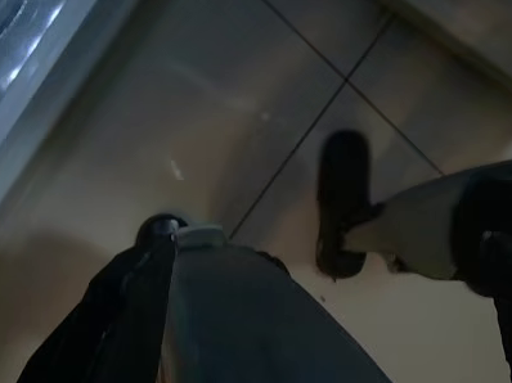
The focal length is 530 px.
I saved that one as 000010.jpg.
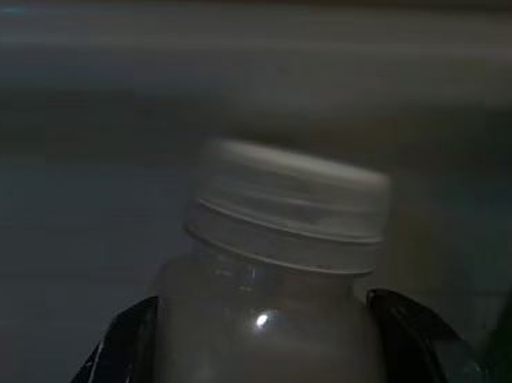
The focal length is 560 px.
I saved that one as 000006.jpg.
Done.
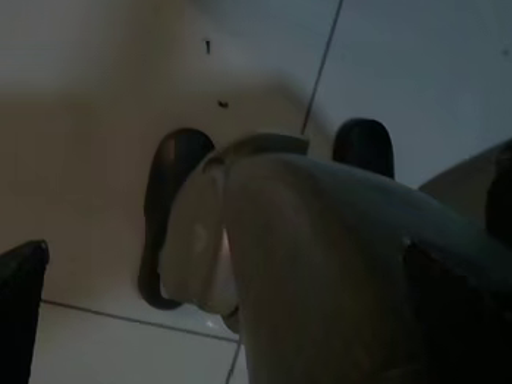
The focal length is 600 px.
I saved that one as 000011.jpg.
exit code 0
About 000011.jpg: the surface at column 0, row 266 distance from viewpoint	92mm
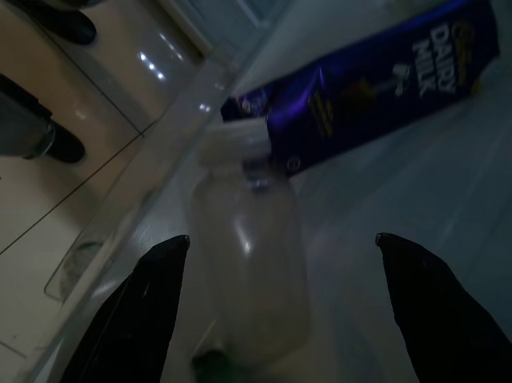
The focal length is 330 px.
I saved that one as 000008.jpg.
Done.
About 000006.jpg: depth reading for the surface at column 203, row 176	93mm
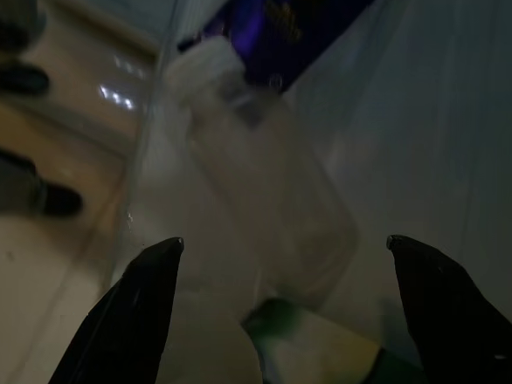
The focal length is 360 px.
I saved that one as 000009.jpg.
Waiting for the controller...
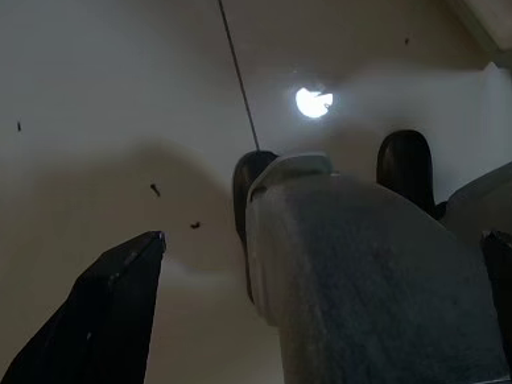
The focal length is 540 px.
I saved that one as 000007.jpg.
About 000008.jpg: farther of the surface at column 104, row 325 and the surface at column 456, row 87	the surface at column 456, row 87
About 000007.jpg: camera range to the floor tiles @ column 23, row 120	565mm
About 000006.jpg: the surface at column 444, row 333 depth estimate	85mm
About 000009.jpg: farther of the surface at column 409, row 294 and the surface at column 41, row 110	the surface at column 41, row 110
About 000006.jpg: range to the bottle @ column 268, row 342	89mm
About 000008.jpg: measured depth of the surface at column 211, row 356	193mm
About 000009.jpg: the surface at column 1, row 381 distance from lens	712mm
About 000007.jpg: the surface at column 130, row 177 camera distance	588mm
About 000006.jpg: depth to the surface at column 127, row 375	78mm
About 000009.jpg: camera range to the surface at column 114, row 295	83mm
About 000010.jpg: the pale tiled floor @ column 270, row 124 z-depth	624mm
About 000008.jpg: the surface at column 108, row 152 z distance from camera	773mm
